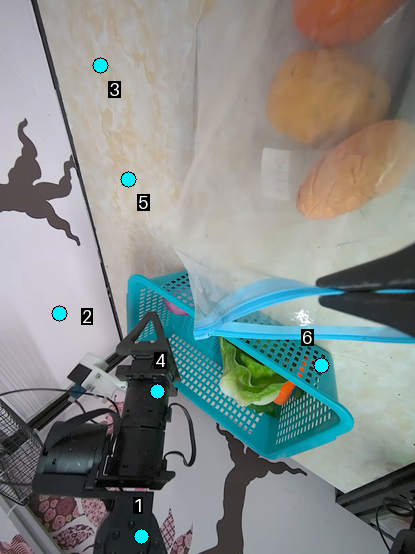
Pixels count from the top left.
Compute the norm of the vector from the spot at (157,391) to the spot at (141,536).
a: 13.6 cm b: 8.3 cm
a

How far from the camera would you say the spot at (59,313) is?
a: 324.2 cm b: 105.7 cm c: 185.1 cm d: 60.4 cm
d

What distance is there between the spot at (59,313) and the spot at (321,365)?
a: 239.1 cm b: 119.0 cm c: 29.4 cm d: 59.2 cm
d

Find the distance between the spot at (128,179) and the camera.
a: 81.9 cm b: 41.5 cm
b

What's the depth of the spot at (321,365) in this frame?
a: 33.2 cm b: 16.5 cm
a

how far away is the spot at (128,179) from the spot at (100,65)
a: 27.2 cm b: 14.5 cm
b

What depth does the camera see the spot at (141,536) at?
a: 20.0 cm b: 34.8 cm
a

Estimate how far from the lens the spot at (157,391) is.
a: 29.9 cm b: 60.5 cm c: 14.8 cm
a

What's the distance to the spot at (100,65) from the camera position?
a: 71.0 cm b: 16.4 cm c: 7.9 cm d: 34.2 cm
d

